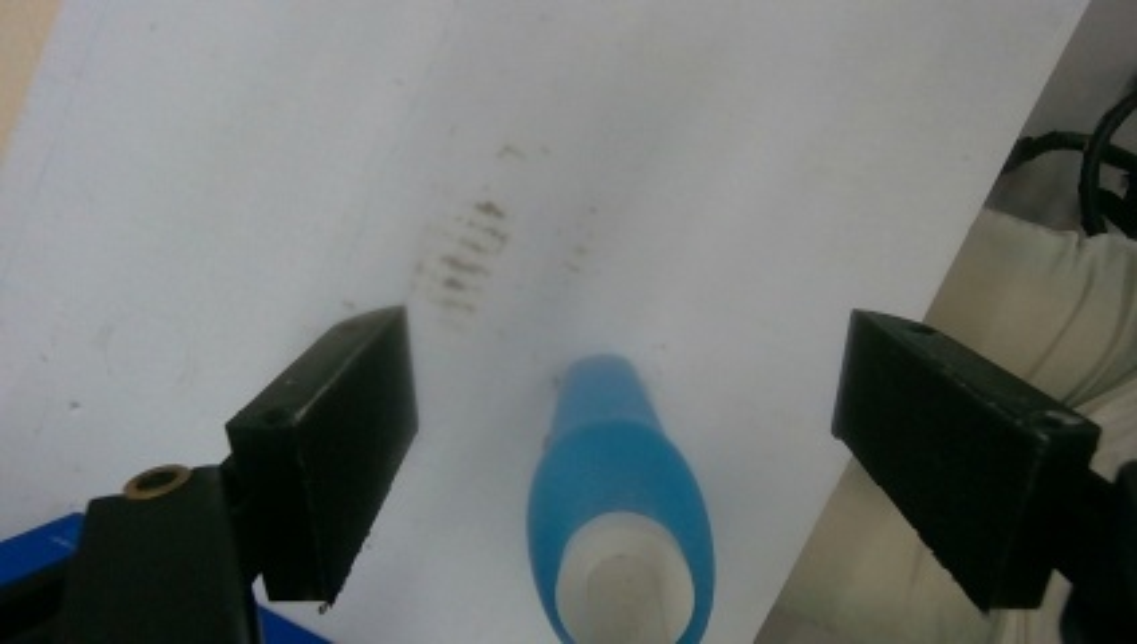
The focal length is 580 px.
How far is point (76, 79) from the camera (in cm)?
32.3
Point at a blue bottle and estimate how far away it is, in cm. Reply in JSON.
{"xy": [620, 548], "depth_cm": 13.6}
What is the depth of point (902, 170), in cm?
30.9
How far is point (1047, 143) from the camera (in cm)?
82.4
